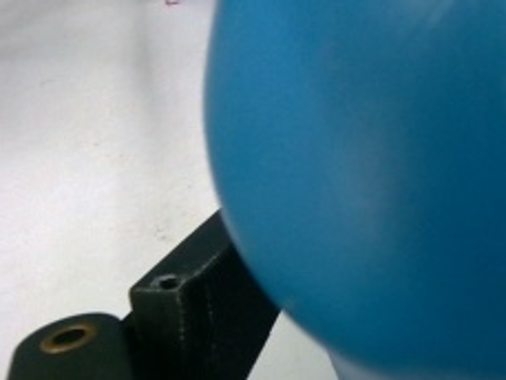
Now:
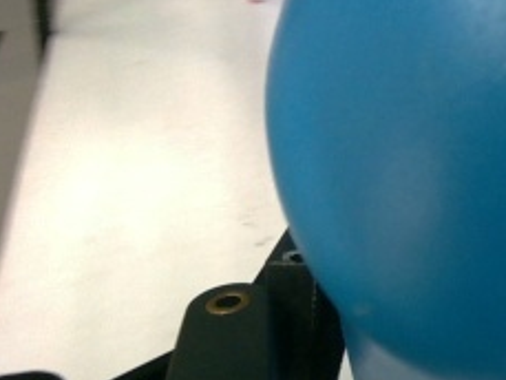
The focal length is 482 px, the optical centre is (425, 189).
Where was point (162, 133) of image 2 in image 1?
[69, 153]
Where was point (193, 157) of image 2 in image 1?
[103, 174]
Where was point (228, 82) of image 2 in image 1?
[142, 90]
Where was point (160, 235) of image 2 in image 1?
[65, 263]
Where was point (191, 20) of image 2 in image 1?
[102, 31]
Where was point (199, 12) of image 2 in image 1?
[112, 21]
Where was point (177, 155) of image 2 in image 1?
[86, 174]
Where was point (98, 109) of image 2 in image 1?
out of view
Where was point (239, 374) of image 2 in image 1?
on the gripper
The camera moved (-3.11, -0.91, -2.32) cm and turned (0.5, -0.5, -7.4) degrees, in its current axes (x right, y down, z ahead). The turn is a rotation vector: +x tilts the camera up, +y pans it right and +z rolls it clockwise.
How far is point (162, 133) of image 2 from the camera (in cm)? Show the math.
Match in image 1: (69, 153)
Lens distortion: small
With the camera's turn undone = (69, 153) rotated by (-0.5, 0.5, 7.4) degrees = (83, 112)
Parallax in x = 83 - 162 = -79 px
Pixels from centre = 83 - 425 = -342 px
Depth = (focal length * move right - pixels from centre * move ahead) / parallax = (482 * (-3.11) - (-342) * (-2.32)) / (-79) = (-1499.02 - 793.44) / (-79) = -2292.46 / (-79) = 29.0 cm
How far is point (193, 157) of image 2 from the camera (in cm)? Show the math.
Match in image 1: (103, 174)
Lens distortion: small
With the camera's turn undone = (103, 174) rotated by (-0.5, 0.5, 7.4) degrees = (114, 137)
Parallax in x = 114 - 193 = -79 px
Pixels from centre = 114 - 425 = -311 px
Depth = (focal length * move right - pixels from centre * move ahead) / parallax = (482 * (-3.11) - (-311) * (-2.32)) / (-79) = (-1499.02 - 721.52) / (-79) = -2220.54 / (-79) = 28.1 cm
